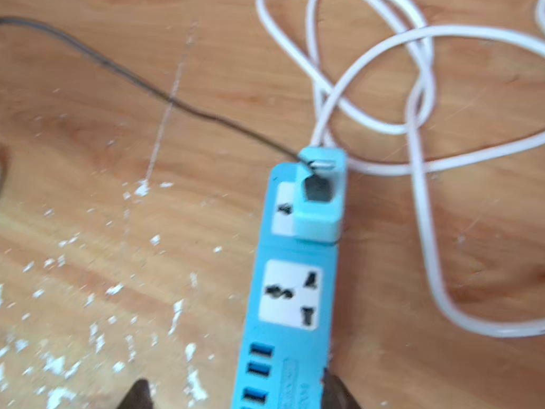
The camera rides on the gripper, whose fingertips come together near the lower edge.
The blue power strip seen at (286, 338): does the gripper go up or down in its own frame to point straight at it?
The gripper should go down.

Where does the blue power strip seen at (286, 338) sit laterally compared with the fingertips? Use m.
It's 0.026 m to the right.

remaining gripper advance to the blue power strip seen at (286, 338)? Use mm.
85 mm.

